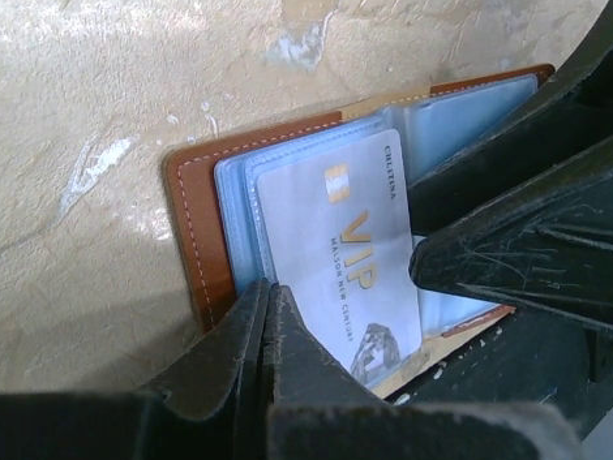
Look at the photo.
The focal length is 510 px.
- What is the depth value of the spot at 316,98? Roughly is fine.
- 16 cm.
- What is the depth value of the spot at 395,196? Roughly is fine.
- 17 cm.
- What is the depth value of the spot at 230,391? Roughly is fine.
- 8 cm.
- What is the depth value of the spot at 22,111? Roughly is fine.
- 11 cm.
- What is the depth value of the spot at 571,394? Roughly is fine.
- 31 cm.
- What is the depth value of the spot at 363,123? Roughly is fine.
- 16 cm.
